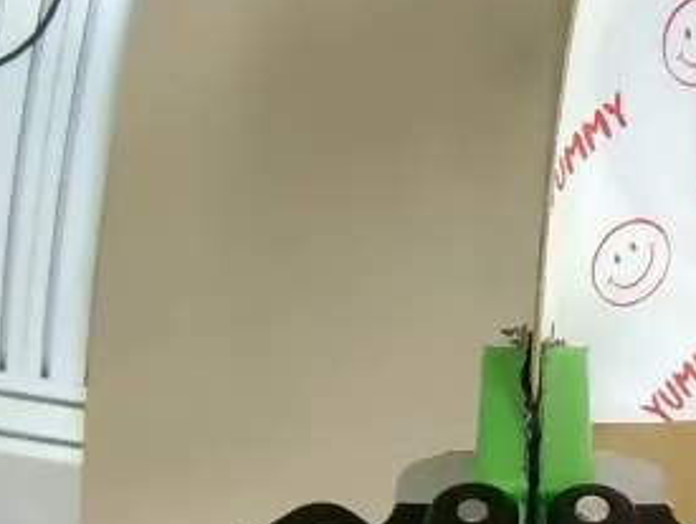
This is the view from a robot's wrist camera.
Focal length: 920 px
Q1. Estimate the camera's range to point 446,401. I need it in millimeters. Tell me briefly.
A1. The z-distance from the camera to point 446,401 is 470 millimeters.

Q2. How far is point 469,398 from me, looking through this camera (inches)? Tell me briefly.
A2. Measured from the camera, point 469,398 is 18.6 inches away.

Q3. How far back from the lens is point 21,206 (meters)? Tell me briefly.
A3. The estimated depth of point 21,206 from the camera is 0.557 meters.

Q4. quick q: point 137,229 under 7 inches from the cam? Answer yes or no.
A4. No.

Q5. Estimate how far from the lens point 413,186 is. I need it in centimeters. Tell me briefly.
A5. Looking through the camera, point 413,186 is about 43.6 centimeters away.

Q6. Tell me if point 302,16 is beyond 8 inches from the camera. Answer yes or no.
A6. Yes.

